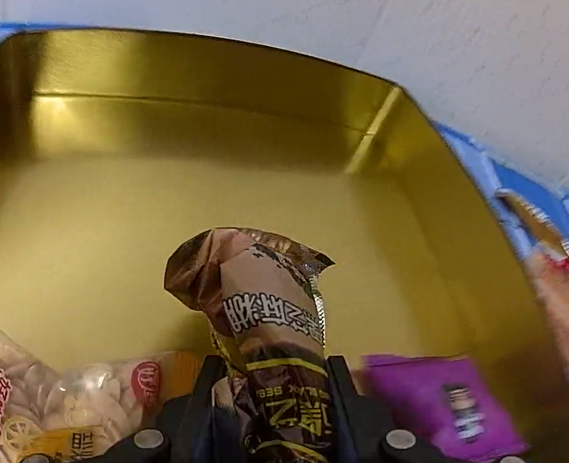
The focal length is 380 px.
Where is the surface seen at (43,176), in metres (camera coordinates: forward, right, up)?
(0.167, -0.123, 0.031)

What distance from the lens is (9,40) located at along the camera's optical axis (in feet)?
0.533

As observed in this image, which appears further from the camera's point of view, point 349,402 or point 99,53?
point 99,53

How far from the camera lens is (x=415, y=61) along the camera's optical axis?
1.197 ft

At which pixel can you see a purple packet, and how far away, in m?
[450, 403], 0.122 m

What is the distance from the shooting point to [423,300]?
19.7 cm

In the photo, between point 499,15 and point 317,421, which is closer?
point 317,421

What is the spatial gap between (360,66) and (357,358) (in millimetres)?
317

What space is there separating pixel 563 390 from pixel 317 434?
127 mm

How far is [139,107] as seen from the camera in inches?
8.87

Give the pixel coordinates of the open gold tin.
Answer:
(183, 79)

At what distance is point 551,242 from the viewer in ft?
0.953

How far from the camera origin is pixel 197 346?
0.140 metres

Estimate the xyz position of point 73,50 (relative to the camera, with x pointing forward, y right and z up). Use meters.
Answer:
(0.190, -0.128, 0.115)

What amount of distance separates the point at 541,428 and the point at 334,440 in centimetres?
12.6

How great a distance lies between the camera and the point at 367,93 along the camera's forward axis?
10.24 inches

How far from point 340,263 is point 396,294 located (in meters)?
0.034

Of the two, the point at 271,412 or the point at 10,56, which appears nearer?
the point at 271,412

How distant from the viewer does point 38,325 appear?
12.1cm
